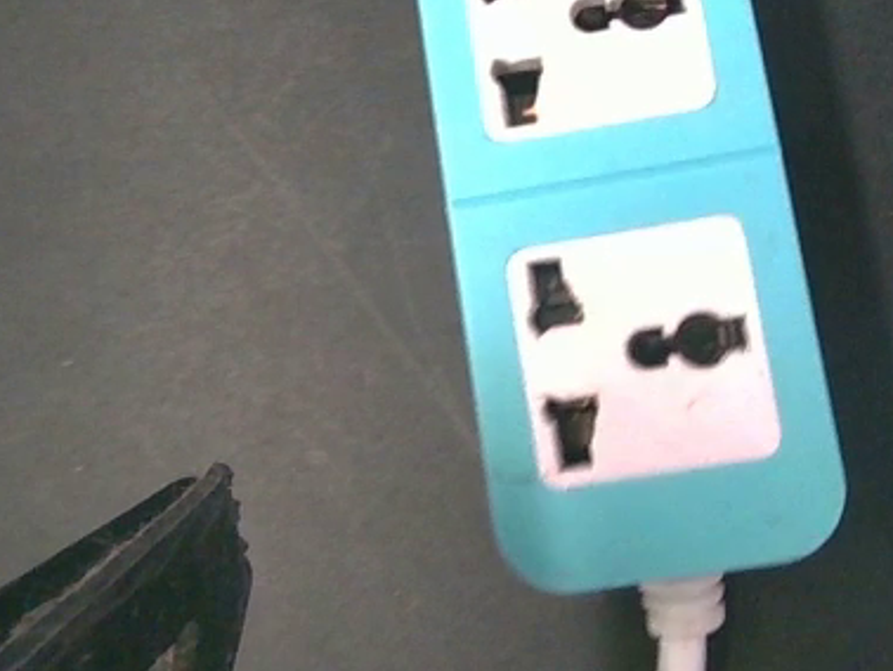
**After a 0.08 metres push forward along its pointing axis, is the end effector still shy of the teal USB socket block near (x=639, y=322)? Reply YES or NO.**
NO.

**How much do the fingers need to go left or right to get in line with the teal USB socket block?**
0.007 metres right.

